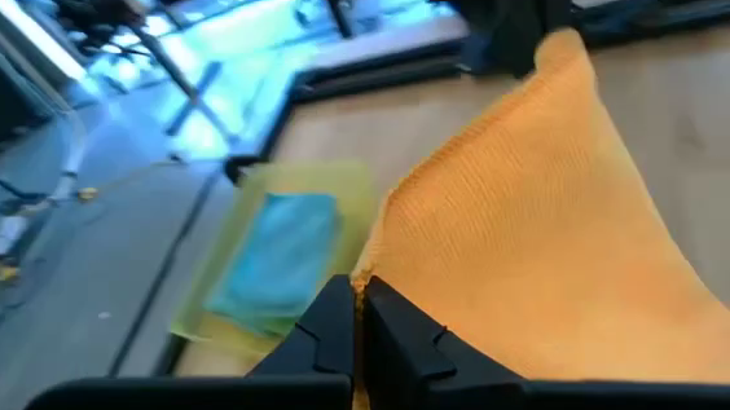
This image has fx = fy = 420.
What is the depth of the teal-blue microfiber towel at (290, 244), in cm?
48.7
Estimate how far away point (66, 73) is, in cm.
452.9
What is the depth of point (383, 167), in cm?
57.9
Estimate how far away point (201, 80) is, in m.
3.295
